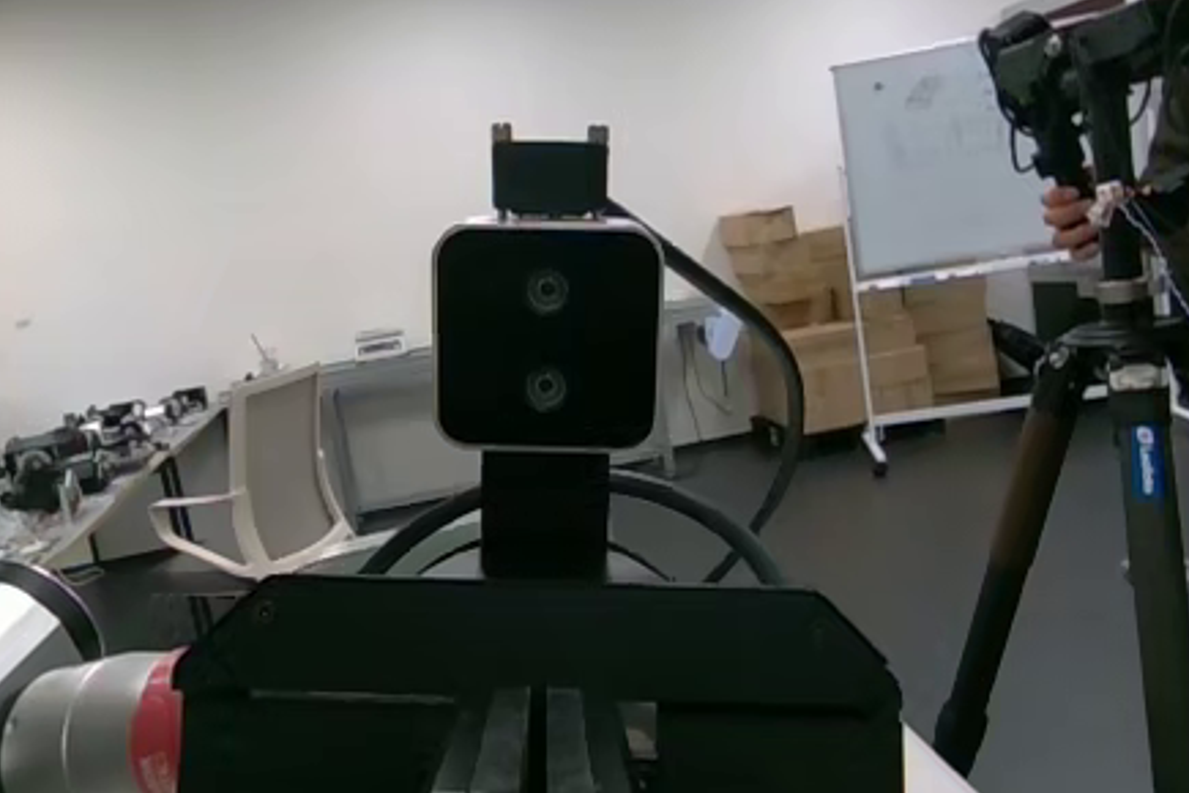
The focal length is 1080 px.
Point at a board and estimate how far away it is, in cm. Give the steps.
Position in the image: (925, 157)
Opposite edges: (922, 51), (954, 264)
Apparent size = sqrt((954 - 922)^2 + (264 - 51)^2) = 215 px
Real size ≈ 91.4 cm
Depth = focal length * real size / apparent size = 1080 * 91.4 / 215 = 459.1 cm
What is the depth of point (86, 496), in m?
3.070
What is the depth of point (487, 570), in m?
0.216
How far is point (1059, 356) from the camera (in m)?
0.998
